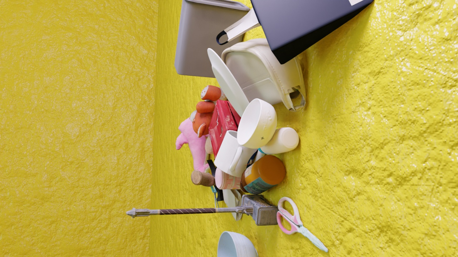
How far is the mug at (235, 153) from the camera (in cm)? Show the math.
Edge pixels: (237, 131), (216, 166)
Actual size parallel to the image plane ≈ 10.2 cm
Size in the image = √((237 − 216)² + (166 − 131)²) = 41 px
Focal length ≈ 330 px
Depth = focal length × actual size ÷ size in the image = 330 × 10.2 ÷ 41 = 82.1 cm
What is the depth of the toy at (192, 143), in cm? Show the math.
Edge pixels: (188, 118), (205, 172)
Actual size parallel to the image plane ≈ 21.4 cm
Size in the image = √((205 − 188)² + (172 − 118)²) = 57 px
Depth = focal length × actual size ÷ size in the image = 330 × 21.4 ÷ 57 = 123.9 cm
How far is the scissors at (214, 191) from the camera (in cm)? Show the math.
Edge pixels: (211, 176), (218, 207)
Actual size parallel to the image plane ≈ 10.5 cm
Size in the image = √((218 − 211)² + (207 − 176)²) = 32 px
Depth = focal length × actual size ÷ size in the image = 330 × 10.5 ÷ 32 = 108.3 cm
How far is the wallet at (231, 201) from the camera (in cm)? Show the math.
Edge pixels: (232, 189), (236, 220)
Actual size parallel to the image plane ≈ 9.2 cm
Size in the image = √((236 − 232)² + (220 − 189)²) = 31 px
Depth = focal length × actual size ÷ size in the image = 330 × 9.2 ÷ 31 = 97.9 cm
